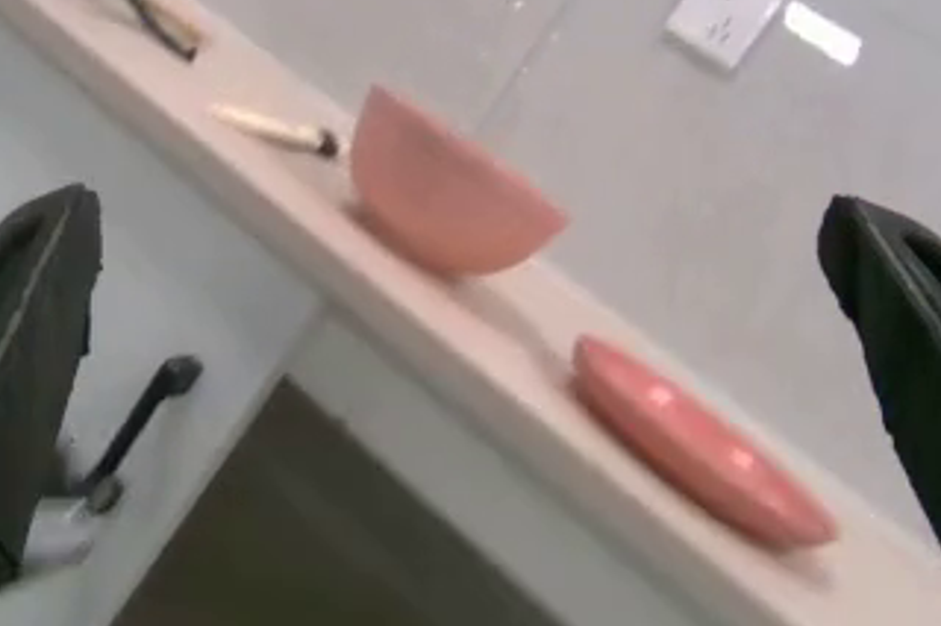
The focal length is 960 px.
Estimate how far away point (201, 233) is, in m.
0.502
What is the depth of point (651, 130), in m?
0.995
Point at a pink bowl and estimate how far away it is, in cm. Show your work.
Pixel: (454, 213)
Edges: (353, 143), (525, 257)
Size in the image = √((525 − 353)² + (257 − 143)²) = 206 px
Actual size ≈ 11.9 cm
Depth = focal length × actual size ÷ size in the image = 960 × 11.9 ÷ 206 = 55.5 cm
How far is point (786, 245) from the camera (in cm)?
93.7
